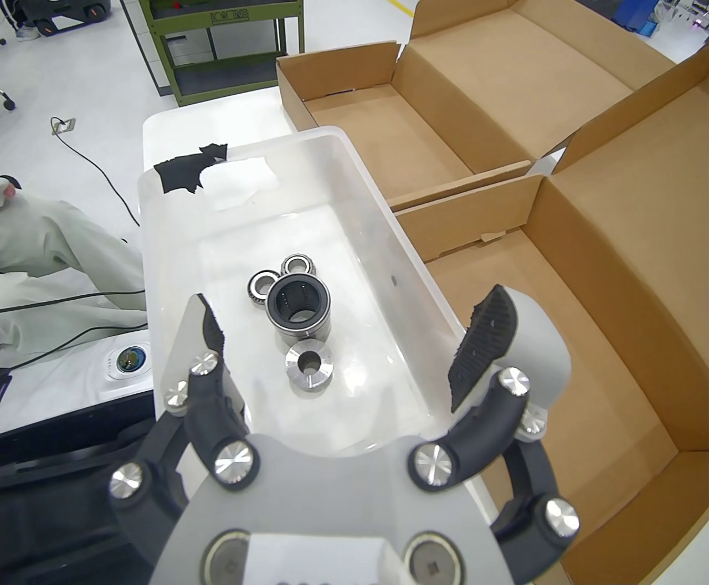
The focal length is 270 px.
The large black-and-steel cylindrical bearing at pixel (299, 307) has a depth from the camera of 25 centimetres.
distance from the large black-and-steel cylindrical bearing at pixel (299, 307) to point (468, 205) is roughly 20 centimetres
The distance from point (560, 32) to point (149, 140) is 66 centimetres.
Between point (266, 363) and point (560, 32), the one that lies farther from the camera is point (560, 32).
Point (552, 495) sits 6 centimetres from the camera.
